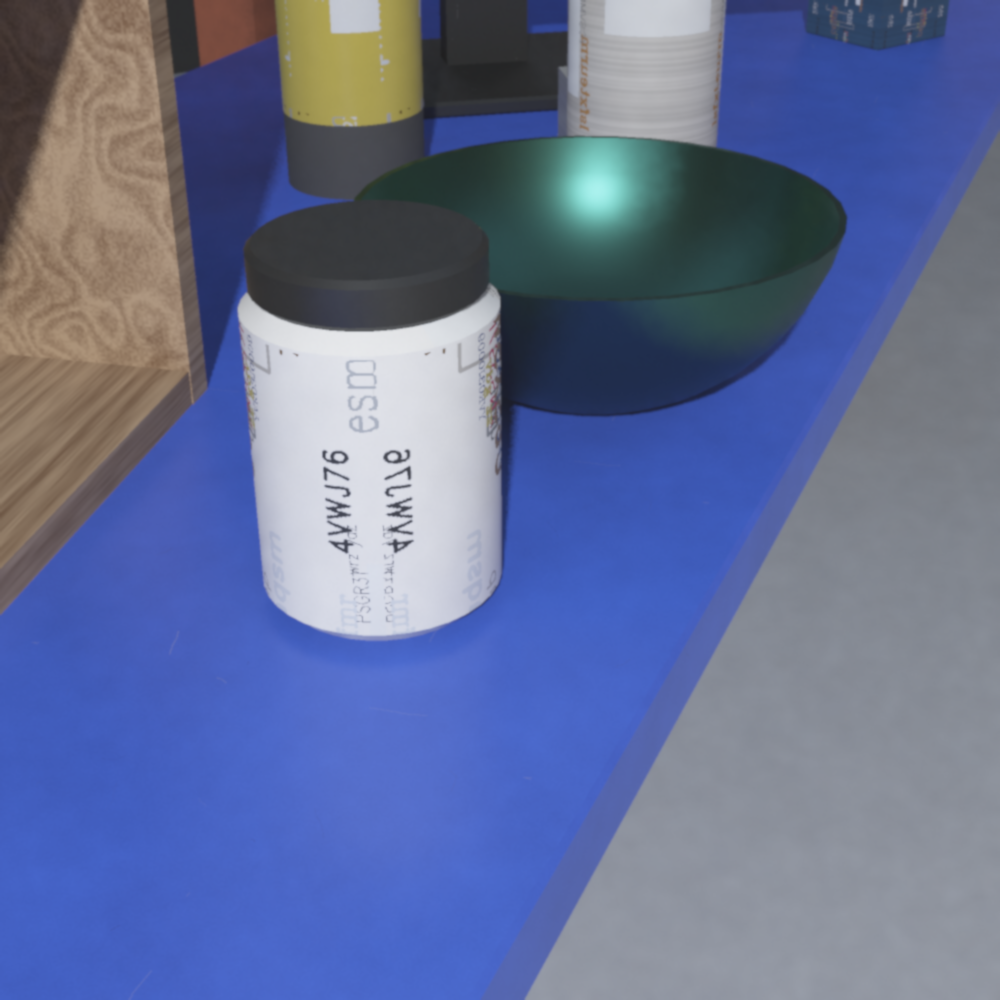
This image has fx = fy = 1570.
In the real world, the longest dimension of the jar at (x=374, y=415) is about 0.13 metres.
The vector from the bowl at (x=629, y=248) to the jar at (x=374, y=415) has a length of 0.29 metres.
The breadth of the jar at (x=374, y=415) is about 0.07 metres.
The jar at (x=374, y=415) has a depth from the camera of 0.43 metres.
